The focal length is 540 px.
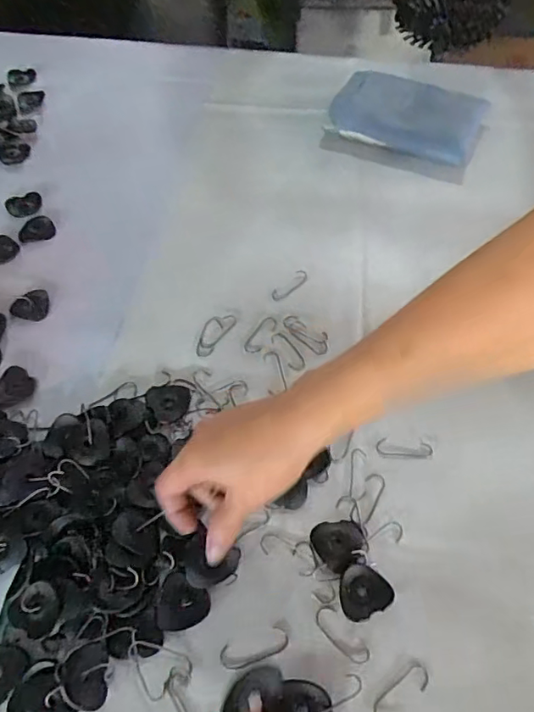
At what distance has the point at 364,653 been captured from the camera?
348 mm

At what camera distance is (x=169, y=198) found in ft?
1.940

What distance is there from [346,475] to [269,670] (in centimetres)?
14.1

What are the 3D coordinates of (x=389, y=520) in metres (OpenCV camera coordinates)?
(0.090, 0.120, 0.393)

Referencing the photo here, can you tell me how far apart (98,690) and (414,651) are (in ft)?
0.664

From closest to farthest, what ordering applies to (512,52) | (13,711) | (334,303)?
(13,711) < (334,303) < (512,52)

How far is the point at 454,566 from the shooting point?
37.5 cm

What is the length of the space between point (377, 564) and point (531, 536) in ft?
0.370

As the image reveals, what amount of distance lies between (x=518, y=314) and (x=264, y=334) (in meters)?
0.250

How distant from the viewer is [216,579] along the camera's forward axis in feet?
1.212

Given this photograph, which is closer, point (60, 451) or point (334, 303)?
point (60, 451)

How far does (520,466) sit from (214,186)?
0.419 metres

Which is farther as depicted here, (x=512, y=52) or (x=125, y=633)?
(x=512, y=52)

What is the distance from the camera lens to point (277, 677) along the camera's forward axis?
0.339 metres

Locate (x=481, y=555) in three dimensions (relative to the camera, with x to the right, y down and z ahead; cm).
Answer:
(15.2, 14.1, 37.9)

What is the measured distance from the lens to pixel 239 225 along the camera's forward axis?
57.0 centimetres

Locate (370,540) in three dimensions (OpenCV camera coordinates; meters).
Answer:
(0.074, 0.132, 0.384)

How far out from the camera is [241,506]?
32.6cm

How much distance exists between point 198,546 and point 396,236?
350mm

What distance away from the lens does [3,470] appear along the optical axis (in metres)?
0.406

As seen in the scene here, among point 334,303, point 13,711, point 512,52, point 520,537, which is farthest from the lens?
point 512,52

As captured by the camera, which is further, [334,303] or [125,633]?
[334,303]

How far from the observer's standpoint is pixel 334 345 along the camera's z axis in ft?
1.534
